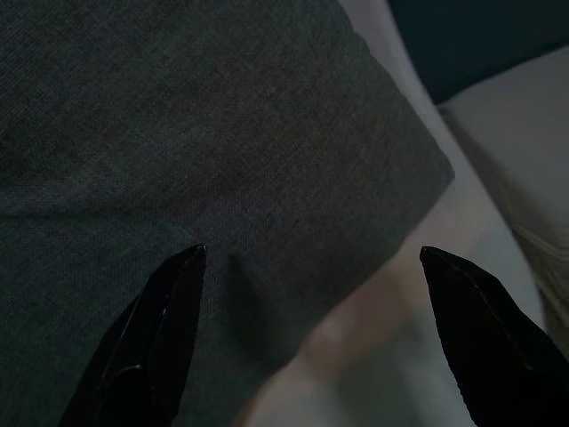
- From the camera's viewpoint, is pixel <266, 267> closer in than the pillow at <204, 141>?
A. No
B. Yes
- A.
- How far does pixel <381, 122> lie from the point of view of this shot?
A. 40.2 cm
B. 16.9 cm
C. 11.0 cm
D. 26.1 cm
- B.
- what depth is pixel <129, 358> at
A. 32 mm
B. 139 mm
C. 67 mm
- C.
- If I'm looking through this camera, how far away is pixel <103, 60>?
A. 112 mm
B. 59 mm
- A.
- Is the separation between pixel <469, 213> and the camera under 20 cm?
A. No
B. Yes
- A.
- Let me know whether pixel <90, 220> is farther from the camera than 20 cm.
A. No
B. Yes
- A.
